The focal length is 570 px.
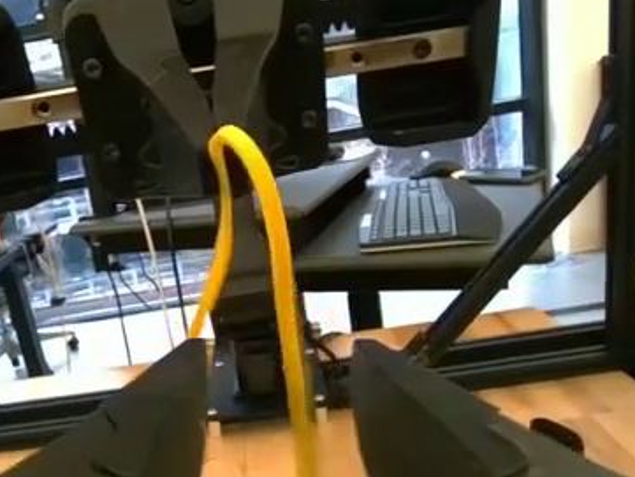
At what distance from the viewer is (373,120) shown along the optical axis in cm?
20.9

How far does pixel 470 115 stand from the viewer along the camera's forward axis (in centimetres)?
20.3

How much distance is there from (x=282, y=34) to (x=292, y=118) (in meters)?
0.025

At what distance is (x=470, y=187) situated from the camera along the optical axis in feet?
3.618

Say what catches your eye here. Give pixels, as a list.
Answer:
- yellow rubber band (289, 298)

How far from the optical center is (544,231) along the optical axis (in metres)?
0.556

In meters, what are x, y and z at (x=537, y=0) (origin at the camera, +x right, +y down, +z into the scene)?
(1.095, -1.205, 3.162)

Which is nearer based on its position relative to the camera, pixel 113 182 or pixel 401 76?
pixel 113 182

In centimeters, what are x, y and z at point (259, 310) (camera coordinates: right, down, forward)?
(-5.7, 7.0, 54.7)

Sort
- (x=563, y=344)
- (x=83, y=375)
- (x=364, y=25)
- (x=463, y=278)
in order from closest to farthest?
1. (x=364, y=25)
2. (x=563, y=344)
3. (x=83, y=375)
4. (x=463, y=278)

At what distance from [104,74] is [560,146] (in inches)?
133.60

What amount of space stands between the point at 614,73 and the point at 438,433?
0.546m

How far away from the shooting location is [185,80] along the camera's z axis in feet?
0.448

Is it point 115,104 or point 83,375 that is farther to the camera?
point 83,375

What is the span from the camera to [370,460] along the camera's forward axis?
95 millimetres

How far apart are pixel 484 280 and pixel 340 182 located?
57.4 cm

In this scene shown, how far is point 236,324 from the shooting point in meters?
0.557

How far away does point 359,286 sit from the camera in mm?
841
